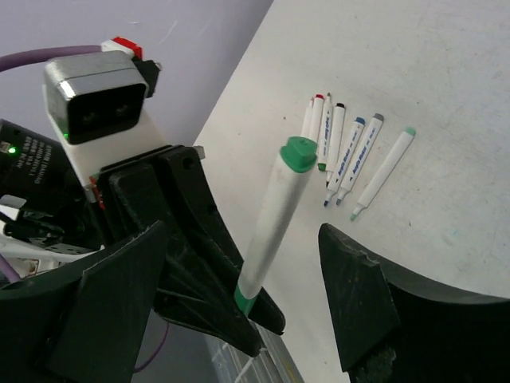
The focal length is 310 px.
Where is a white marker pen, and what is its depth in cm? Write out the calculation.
Pixel: (333, 185)
Opposite edges: (325, 206), (360, 118)
Size in the image = sqrt((360 - 325)**2 + (206 - 118)**2) = 95 px
Real size ~ 11.2 cm
Distance from the camera = focal length * real size / size in the image = 310 * 11.2 / 95 = 36.5 cm
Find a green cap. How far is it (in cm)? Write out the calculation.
Pixel: (298, 153)
Opposite edges: (287, 140), (312, 165)
Size in the image = sqrt((312 - 287)**2 + (165 - 140)**2) = 35 px
Real size ~ 1.1 cm
Distance from the camera = focal length * real size / size in the image = 310 * 1.1 / 35 = 9.7 cm
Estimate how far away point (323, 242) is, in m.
0.143
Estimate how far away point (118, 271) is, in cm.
9.8
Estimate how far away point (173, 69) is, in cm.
67.6
